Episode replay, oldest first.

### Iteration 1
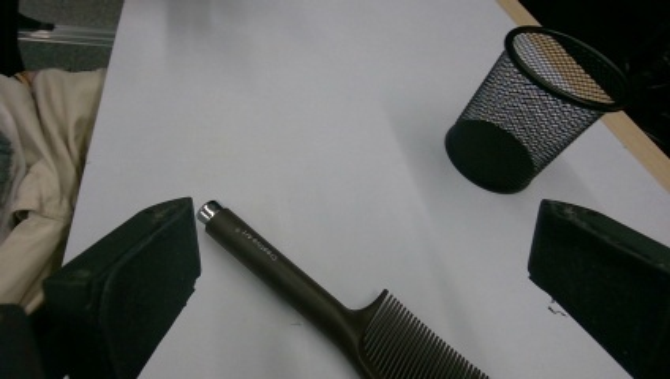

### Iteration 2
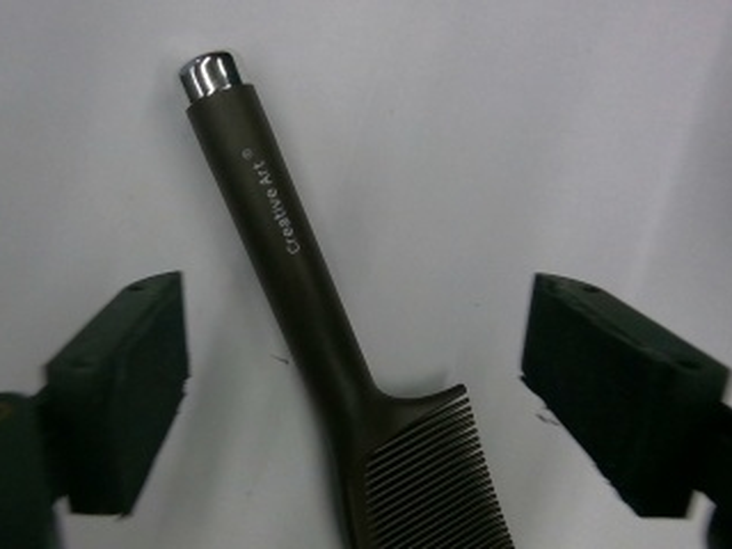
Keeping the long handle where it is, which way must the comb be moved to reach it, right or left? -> Left
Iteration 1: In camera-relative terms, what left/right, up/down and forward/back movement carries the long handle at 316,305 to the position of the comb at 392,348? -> Right by 4.1 cm; down by 2.3 cm; back by 0.1 cm
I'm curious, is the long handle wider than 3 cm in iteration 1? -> Nope
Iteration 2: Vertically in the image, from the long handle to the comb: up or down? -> Down
